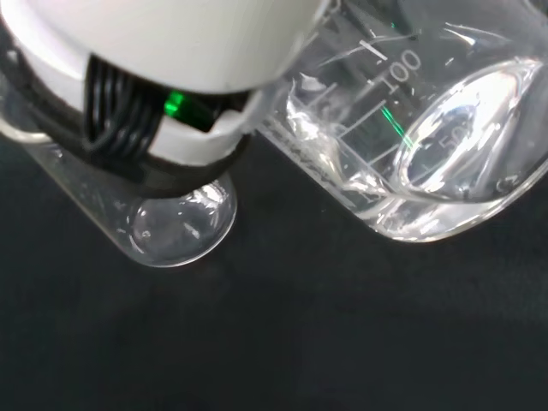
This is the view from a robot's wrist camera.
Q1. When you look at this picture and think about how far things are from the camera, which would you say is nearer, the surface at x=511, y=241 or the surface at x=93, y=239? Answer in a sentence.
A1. In the comparison between the surface at x=511, y=241 and the surface at x=93, y=239, the closer to the camera is the surface at x=511, y=241.

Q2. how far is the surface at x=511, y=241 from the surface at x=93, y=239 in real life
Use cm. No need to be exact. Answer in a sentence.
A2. A string stretched from the surface at x=93, y=239 to the surface at x=511, y=241 would measure 20 cm.

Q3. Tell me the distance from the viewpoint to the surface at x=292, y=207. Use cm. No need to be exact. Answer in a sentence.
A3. From where the picture was taken, the surface at x=292, y=207 is about 26 cm away.

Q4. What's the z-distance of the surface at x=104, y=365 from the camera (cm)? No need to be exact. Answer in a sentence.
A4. Seen from the camera, the surface at x=104, y=365 lies at a depth of 23 cm.

